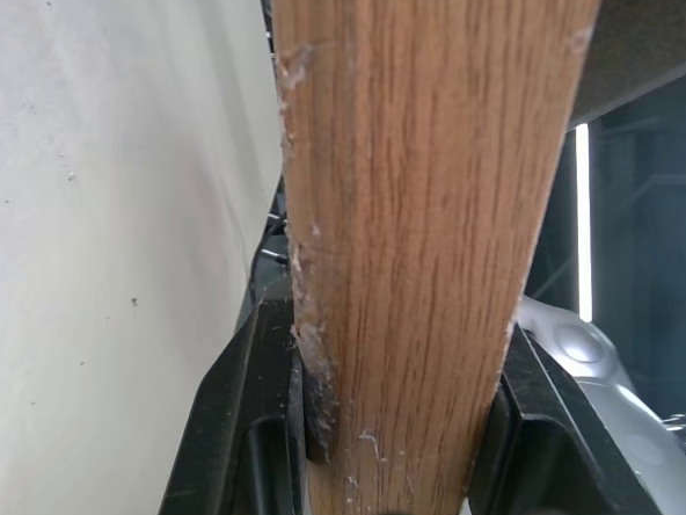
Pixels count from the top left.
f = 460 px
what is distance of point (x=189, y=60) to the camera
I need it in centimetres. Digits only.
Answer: 30.5
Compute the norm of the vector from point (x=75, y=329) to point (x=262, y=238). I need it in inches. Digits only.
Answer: 10.2
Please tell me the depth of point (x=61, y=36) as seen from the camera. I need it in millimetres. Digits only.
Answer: 179
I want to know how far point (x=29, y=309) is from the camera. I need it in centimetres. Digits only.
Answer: 15.2
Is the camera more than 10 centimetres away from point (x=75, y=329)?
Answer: yes
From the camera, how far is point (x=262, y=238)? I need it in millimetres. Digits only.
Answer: 429
